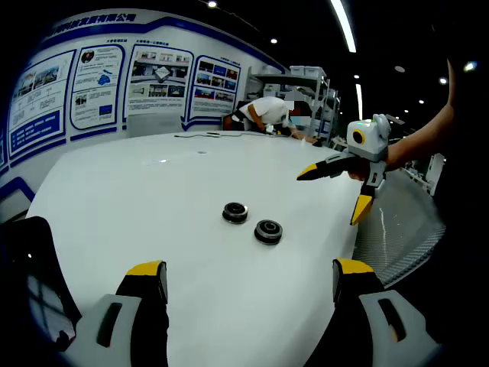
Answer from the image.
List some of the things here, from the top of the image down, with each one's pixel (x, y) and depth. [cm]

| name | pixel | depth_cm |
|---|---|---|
| white storage box | [267, 69] | 255.5 |
| white storage box | [298, 70] | 217.4 |
| white storage box | [315, 72] | 199.7 |
| blue white wall poster | [158, 76] | 154.7 |
| blue white wall poster | [215, 81] | 225.1 |
| grey metal shelf | [318, 88] | 200.1 |
| white storage box | [269, 89] | 282.4 |
| white storage box | [328, 115] | 311.0 |
| black metal bearing | [234, 212] | 26.8 |
| black metal bearing | [269, 232] | 23.2 |

